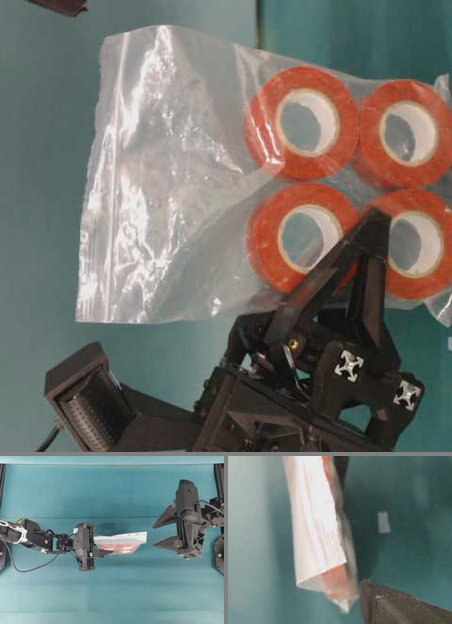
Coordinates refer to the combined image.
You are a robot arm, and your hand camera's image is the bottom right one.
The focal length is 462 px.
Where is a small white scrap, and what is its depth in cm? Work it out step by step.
Location: (384, 522)
Endpoints: (382, 511), (384, 534)
Size in pixels = sqrt((384 - 382)^2 + (534 - 511)^2) = 23 px
True size: about 2.0 cm
Depth = focal length * true size / size in pixels = 462 * 2.0 / 23 = 40.2 cm
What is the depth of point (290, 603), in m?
0.39
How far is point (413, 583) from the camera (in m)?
0.38
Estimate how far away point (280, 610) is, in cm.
39.0
